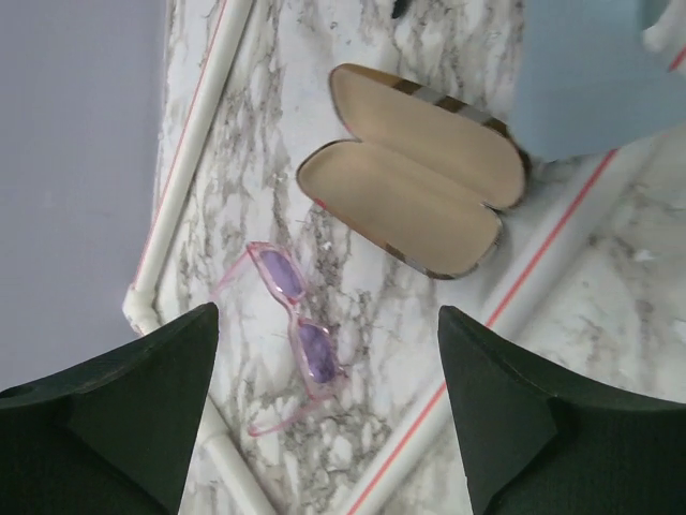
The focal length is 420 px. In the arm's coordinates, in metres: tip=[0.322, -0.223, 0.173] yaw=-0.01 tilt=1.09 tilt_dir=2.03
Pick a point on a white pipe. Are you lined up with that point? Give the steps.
White pipe: pixel (592, 192)
Spot straight below the gripper: (481, 300)
Error right in the image ≈ 0.061 m
Error up in the image ≈ 0.057 m
Image right, in the arm's axes = (cos(yaw), sin(yaw)) = (cos(-0.01), sin(-0.01)) = (1.000, -0.010)
Image up, in the arm's axes = (-sin(yaw), cos(yaw)) = (0.010, 1.000)
Move = error right × image right + error up × image up = 0.061 × (1.000, -0.010) + 0.057 × (0.010, 1.000) = (0.062, 0.056) m
Goal = tip + move = (0.322, -0.223) + (0.062, 0.056) = (0.384, -0.167) m
Length of the move = √(0.062² + 0.056²) = 0.084 m
Lined up (within 0.02 m)? 0.084 ≥ 0.02, so no
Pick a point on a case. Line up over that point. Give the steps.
Case: pixel (430, 168)
Spot straight below the gripper: (481, 300)
Error right in the image ≈ -0.039 m
Error up in the image ≈ 0.088 m
Image right, in the arm's axes = (cos(yaw), sin(yaw)) = (cos(-0.01), sin(-0.01)) = (1.000, -0.010)
Image up, in the arm's axes = (-sin(yaw), cos(yaw)) = (0.010, 1.000)
Move = error right × image right + error up × image up = -0.039 × (1.000, -0.010) + 0.088 × (0.010, 1.000) = (-0.038, 0.088) m
Goal = tip + move = (0.322, -0.223) + (-0.038, 0.088) = (0.284, -0.135) m
Length of the move = √((-0.038)² + 0.088²) = 0.096 m
Already lined up (within 0.02 m)? 0.096 ≥ 0.02, so no
